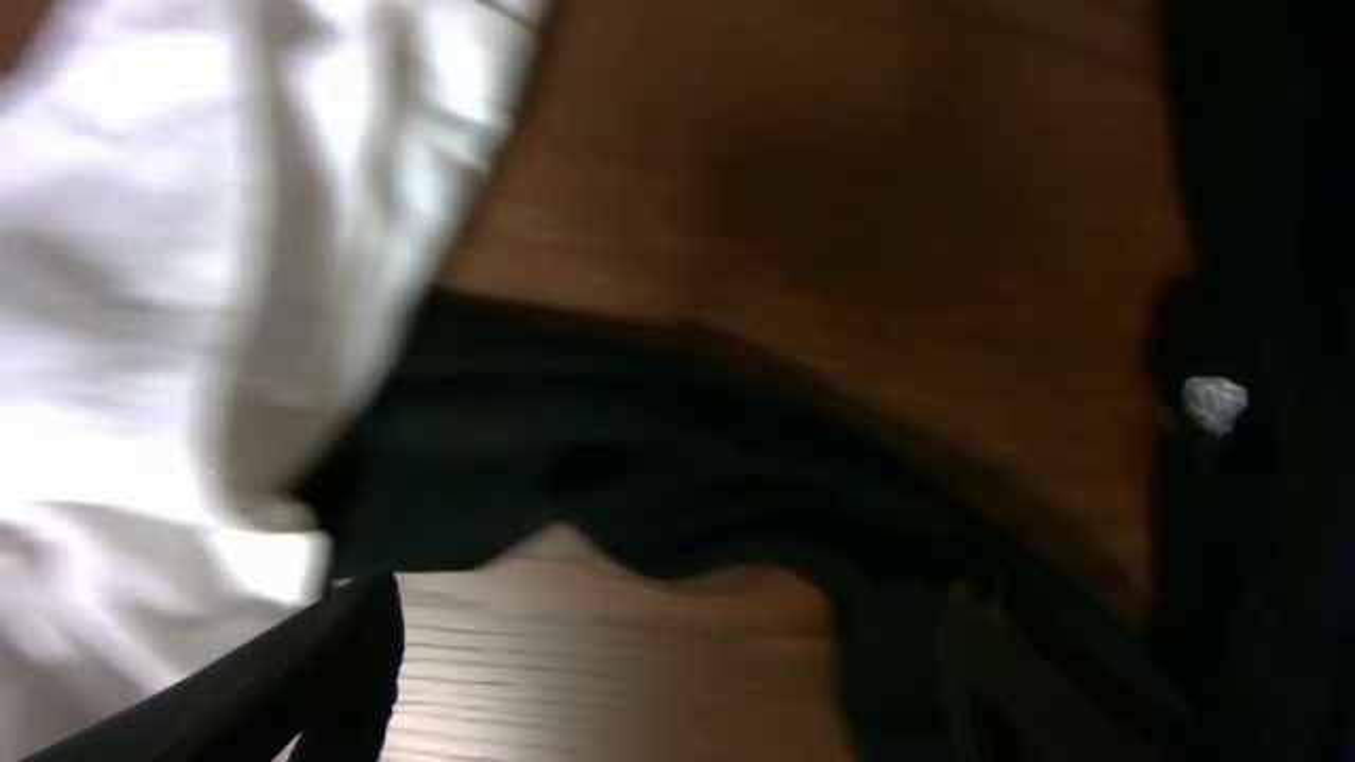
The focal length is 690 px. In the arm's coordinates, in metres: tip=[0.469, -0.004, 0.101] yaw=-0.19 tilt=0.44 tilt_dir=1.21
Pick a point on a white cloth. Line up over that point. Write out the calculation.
White cloth: at (250, 138)
Spot straight below the gripper: (642, 496)
Offset right in the picture ≈ -0.111 m
Offset up in the picture ≈ 0.102 m
Picture right, in the arm's axes = (cos(yaw), sin(yaw)) = (cos(-0.19), sin(-0.19)) = (0.982, -0.189)
Picture up, in the arm's axes = (-sin(yaw), cos(yaw)) = (0.189, 0.982)
Move = offset right · picture right + offset up · picture up = -0.111 · (0.982, -0.189) + 0.102 · (0.189, 0.982) = (-0.090, 0.121) m
Goal = tip + move = (0.469, -0.004) + (-0.090, 0.121) = (0.379, 0.117) m
Distance to move = √((-0.090)² + 0.121²) = 0.151 m
Lined up before the move (within 0.02 m)? 0.151 ≥ 0.02, so no
